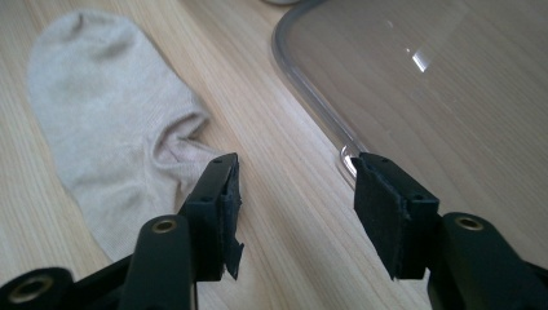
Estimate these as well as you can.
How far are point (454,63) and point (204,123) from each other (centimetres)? 16.3 centimetres
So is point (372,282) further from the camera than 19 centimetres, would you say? No
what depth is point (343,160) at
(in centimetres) Maybe 16.1 centimetres.
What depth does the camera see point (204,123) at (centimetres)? Around 17.0 centimetres.
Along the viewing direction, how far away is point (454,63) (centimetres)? 17.9 centimetres.
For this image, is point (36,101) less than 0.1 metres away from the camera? No
